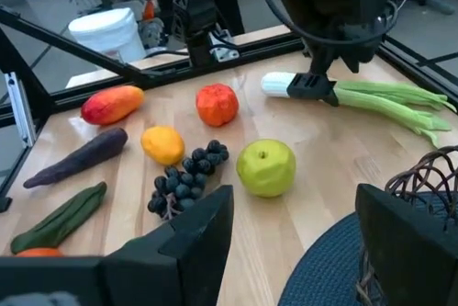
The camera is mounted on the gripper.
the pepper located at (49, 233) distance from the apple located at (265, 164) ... 28.6 cm
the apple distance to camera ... 35.3 cm
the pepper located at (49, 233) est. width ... 3.6 cm
